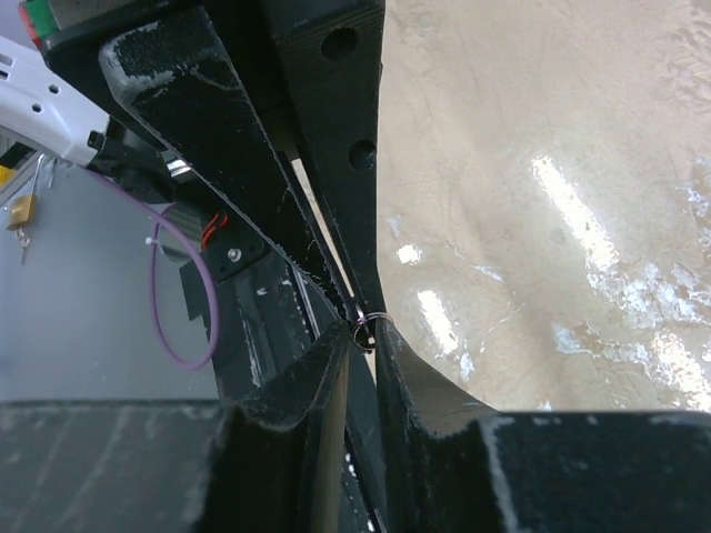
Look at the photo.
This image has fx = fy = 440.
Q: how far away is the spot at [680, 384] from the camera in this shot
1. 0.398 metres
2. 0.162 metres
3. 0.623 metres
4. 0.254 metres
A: 4
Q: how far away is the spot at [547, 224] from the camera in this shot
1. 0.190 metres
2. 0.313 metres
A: 2
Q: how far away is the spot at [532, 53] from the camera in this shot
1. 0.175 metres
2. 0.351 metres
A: 2
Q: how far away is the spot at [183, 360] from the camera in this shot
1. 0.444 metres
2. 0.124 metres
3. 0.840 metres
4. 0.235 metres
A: 1
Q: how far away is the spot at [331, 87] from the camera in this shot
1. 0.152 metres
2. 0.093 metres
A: 2
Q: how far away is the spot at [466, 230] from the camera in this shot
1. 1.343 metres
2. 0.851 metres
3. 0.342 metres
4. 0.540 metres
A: 3
